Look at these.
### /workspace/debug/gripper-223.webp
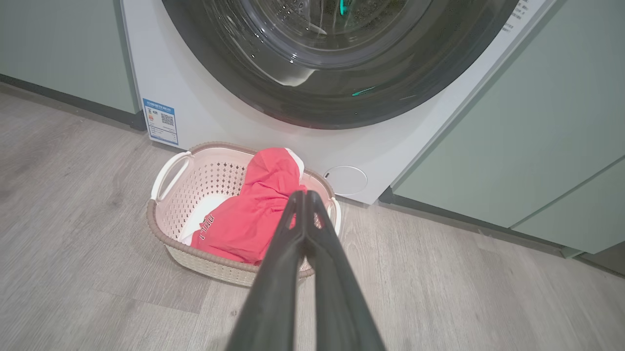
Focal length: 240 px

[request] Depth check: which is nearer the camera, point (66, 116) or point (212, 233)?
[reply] point (212, 233)
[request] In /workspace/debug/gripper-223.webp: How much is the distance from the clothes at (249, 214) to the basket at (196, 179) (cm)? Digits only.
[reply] 14.8
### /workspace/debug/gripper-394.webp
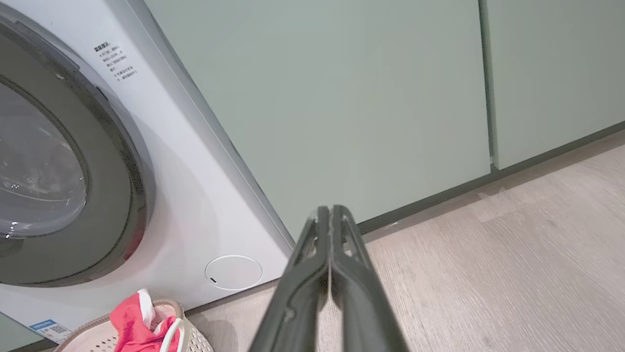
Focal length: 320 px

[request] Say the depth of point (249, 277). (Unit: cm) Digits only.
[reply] 69.1
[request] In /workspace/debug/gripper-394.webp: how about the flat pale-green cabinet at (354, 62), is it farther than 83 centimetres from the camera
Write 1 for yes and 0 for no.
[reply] 0
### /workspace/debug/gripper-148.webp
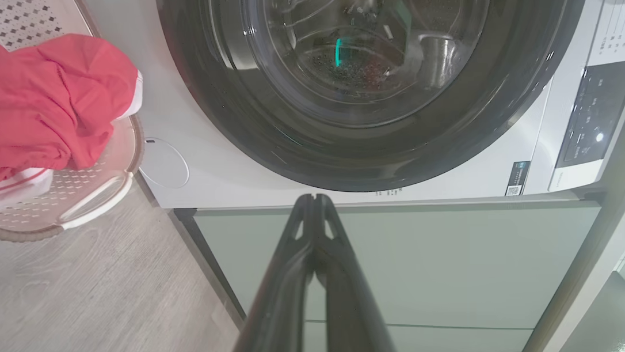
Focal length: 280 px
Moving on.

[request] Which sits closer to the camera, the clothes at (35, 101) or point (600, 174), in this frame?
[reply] clothes at (35, 101)
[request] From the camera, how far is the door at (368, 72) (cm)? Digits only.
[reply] 43.4
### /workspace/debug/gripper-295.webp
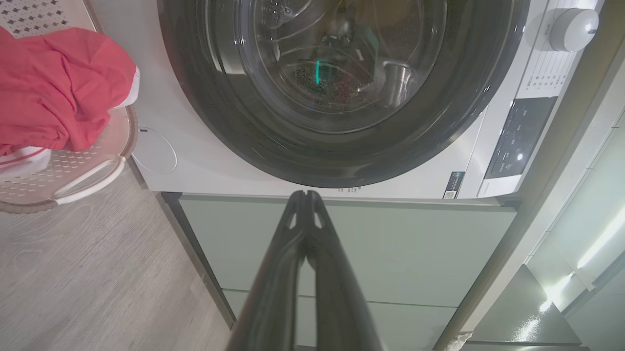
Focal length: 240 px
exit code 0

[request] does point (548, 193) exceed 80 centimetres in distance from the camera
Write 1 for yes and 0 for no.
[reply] 0
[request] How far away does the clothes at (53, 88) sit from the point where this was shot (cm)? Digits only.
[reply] 30.6
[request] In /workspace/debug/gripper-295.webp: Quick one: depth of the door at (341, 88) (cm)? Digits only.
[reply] 43.2
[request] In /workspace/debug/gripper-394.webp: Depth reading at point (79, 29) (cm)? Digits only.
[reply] 40.6
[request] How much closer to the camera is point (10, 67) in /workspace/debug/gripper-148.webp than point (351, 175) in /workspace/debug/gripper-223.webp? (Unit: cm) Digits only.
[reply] 30.6
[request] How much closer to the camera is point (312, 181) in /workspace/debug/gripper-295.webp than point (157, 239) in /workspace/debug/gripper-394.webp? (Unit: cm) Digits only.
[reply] 13.4
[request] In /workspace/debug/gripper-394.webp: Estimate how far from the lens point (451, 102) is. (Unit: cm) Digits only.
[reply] 53.3
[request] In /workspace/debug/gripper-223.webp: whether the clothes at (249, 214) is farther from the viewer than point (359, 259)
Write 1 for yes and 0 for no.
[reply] 0
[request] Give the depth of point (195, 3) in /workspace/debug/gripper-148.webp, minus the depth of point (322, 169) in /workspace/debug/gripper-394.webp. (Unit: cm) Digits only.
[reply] -20.6
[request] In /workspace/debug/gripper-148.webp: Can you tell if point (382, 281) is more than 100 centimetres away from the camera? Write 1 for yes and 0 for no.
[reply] 0
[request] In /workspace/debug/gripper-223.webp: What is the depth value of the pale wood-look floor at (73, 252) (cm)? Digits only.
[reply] 42.7
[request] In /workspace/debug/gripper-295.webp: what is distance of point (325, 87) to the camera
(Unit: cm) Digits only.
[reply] 43.7
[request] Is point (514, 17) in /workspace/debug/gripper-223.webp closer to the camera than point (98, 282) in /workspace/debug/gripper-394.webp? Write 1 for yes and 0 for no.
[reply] 1
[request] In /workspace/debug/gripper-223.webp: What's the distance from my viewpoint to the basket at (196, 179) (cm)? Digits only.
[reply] 50.1
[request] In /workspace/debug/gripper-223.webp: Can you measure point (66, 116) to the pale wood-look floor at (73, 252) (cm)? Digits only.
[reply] 42.8
